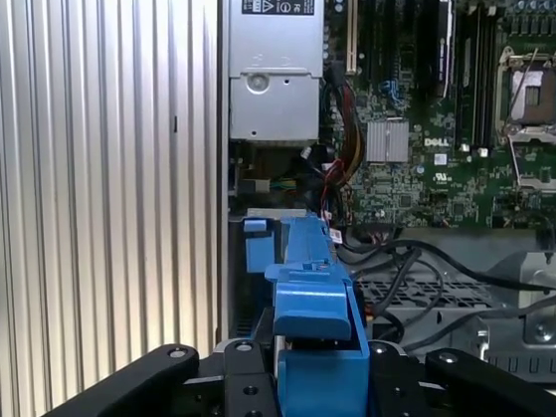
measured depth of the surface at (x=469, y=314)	0.332 m
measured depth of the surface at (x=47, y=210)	0.445 m
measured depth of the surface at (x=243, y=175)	0.321 m
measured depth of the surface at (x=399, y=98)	0.416 m
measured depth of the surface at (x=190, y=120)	0.437 m
